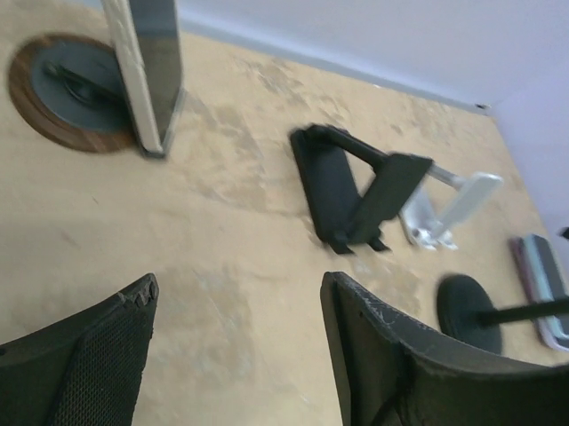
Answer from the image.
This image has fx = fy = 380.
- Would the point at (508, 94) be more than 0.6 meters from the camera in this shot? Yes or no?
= yes
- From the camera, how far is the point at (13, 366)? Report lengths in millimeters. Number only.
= 65
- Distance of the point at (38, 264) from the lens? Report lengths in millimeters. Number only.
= 203
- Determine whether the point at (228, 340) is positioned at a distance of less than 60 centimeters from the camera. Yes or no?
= yes
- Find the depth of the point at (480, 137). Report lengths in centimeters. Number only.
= 71.9
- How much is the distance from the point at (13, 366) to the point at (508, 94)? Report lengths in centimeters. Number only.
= 96.3
